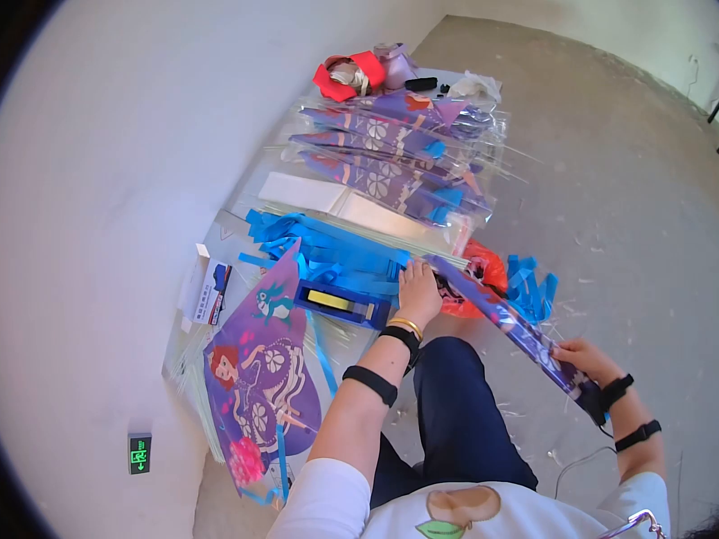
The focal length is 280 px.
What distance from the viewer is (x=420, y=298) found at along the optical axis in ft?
1.59

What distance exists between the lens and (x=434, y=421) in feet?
1.49

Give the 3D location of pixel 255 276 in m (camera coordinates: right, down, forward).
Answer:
(-0.328, 0.022, 0.827)

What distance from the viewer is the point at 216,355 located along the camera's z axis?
828 millimetres

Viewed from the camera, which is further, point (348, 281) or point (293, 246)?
point (293, 246)

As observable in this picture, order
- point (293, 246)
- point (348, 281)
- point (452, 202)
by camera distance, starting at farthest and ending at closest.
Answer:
point (293, 246) → point (348, 281) → point (452, 202)

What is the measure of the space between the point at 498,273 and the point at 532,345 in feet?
1.58

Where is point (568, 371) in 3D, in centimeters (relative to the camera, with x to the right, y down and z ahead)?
(38.2, 19.2, 37.9)

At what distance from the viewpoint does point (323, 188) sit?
0.80 meters

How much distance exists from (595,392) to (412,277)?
0.43m

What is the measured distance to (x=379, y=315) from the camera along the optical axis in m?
0.57

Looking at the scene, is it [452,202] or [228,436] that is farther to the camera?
[228,436]

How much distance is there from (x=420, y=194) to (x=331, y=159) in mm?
304

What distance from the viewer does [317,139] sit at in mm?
820

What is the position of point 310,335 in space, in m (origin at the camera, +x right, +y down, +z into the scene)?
(-0.128, 0.170, 0.700)

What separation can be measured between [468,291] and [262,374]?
61.1 cm

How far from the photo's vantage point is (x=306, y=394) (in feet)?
2.18

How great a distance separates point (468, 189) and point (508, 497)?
634 mm

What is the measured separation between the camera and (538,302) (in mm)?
894

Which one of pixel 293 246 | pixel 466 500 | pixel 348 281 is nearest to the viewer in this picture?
pixel 466 500

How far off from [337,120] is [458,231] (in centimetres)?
50.1

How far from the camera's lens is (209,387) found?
807mm
